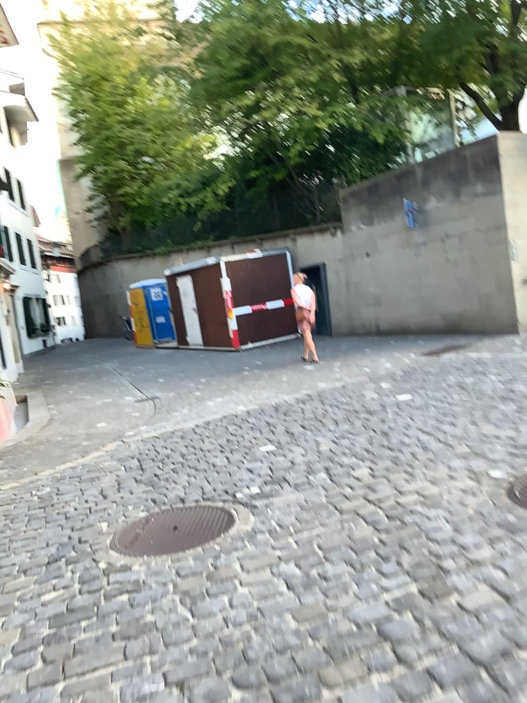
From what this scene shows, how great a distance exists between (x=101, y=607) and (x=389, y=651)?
1302 mm

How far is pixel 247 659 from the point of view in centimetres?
204

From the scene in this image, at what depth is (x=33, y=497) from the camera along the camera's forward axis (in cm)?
448

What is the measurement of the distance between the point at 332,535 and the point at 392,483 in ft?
2.60

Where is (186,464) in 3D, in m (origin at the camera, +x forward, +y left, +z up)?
(4.76, 0.62, -0.99)

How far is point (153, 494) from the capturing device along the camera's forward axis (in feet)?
13.4

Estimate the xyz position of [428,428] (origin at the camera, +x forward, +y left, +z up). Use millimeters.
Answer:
(4723, -1351, -688)

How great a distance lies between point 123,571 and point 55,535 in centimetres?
92

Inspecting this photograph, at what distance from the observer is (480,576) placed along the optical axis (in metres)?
2.35

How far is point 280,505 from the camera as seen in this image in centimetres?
351

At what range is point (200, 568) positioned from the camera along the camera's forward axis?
2799 mm

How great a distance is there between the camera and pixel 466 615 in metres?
2.11

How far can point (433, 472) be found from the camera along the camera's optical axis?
3.68 metres

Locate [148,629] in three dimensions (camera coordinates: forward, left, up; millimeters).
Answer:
(2338, 459, -1148)

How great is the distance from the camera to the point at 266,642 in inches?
83.4
